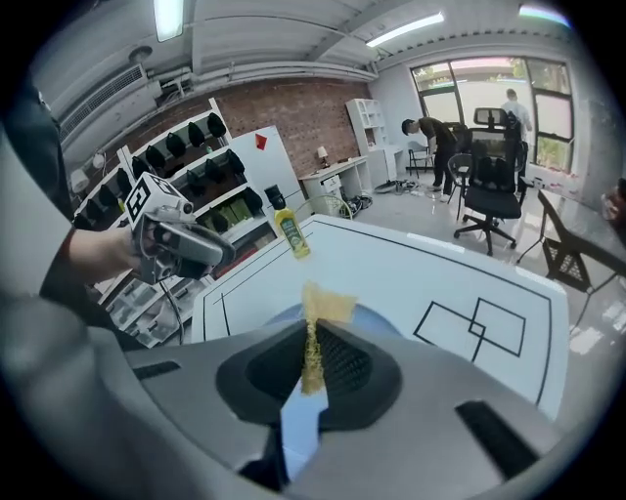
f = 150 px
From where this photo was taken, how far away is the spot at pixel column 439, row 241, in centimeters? 27.7cm.
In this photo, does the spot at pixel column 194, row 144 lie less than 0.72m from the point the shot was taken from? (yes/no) No.
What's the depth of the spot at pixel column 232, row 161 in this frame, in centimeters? 122.6cm.
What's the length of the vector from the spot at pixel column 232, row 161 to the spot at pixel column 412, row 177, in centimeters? 345.5cm.
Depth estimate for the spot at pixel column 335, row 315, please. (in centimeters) 12.2cm.
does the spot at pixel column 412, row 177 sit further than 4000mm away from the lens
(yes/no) No.
